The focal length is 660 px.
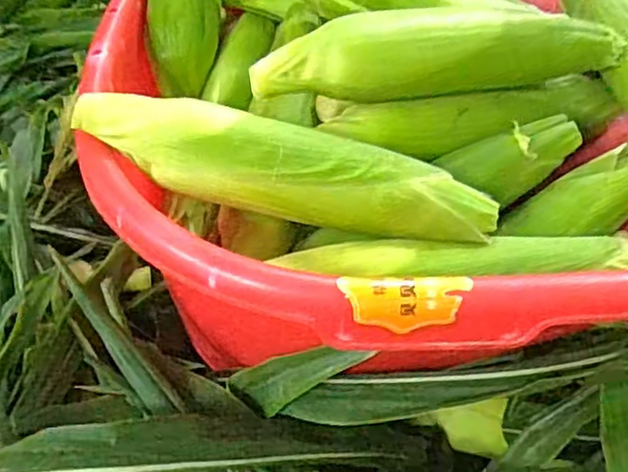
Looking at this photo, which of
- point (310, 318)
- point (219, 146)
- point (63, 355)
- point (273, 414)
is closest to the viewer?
point (310, 318)

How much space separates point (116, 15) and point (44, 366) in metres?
0.256

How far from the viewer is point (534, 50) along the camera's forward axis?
16.54 inches

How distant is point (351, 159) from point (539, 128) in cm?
13.7

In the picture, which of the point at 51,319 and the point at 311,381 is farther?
the point at 51,319

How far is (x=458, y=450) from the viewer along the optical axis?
1.703 ft

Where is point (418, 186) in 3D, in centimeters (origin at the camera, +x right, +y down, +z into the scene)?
(5.8, -2.7, 36.7)

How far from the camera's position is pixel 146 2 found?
1.681 feet

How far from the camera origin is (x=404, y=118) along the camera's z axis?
1.391 feet

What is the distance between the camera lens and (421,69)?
0.405 m

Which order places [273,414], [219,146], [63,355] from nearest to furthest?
[219,146], [273,414], [63,355]

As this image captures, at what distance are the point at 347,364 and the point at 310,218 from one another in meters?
0.087

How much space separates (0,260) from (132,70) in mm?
182

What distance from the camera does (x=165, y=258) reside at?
337 millimetres

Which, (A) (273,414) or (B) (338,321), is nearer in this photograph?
(B) (338,321)

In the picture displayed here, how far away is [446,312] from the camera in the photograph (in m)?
0.311

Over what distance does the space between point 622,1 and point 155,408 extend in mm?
425

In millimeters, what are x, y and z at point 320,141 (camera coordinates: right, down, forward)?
(4, -53, 375)

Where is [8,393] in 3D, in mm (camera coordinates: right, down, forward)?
(-210, 108, 455)

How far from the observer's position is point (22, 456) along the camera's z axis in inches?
13.64

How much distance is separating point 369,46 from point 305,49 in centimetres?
3.8

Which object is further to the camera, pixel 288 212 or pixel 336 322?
pixel 288 212

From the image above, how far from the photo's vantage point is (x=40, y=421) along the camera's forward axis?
0.445 meters
